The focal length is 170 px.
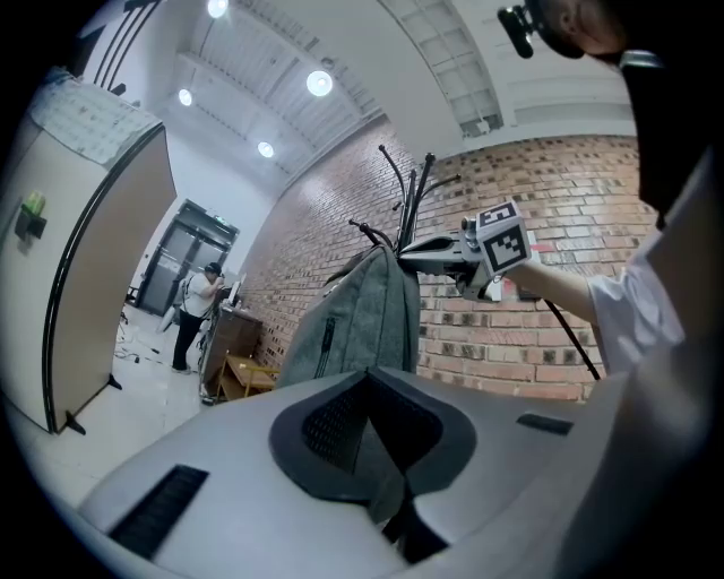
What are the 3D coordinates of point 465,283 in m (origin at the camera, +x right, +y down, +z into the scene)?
(0.160, -0.008, 0.247)

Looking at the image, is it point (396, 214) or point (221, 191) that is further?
point (221, 191)

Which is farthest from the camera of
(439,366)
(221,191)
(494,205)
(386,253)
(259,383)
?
(221,191)

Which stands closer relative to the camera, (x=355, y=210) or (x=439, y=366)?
(x=439, y=366)

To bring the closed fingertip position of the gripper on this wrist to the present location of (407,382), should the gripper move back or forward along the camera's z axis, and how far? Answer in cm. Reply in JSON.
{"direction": "back", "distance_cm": 2.3}

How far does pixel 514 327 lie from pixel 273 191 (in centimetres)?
483.7

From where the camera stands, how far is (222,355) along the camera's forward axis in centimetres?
111.3

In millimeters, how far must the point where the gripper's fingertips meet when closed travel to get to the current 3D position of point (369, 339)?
62

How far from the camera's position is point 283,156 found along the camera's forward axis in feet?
10.362

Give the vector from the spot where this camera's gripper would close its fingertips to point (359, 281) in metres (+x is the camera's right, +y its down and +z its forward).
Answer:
(-0.014, -0.062, 0.093)

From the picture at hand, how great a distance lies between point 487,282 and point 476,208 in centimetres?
62.5

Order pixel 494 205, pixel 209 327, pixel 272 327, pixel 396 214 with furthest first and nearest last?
pixel 209 327 > pixel 272 327 > pixel 396 214 > pixel 494 205

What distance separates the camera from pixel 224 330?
1149mm

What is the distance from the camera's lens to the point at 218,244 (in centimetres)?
290.1

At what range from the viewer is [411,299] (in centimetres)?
20.7

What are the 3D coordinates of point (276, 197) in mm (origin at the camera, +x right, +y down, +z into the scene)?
(-2158, -2256, 3660)

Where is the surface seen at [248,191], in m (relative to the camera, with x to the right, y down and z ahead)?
(-2.653, -2.226, 3.172)

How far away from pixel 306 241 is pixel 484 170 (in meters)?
1.572

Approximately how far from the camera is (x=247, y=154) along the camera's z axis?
2917 mm

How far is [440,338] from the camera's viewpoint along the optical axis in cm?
55.6

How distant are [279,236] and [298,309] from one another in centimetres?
154.3

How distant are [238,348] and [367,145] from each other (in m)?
2.692

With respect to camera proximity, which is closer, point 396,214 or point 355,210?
point 396,214

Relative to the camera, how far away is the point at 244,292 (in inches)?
95.72

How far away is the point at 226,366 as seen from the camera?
3.348ft

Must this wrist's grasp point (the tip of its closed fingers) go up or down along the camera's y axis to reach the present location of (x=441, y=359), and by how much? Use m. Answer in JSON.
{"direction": "down", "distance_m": 0.187}

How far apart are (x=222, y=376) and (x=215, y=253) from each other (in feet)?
10.328
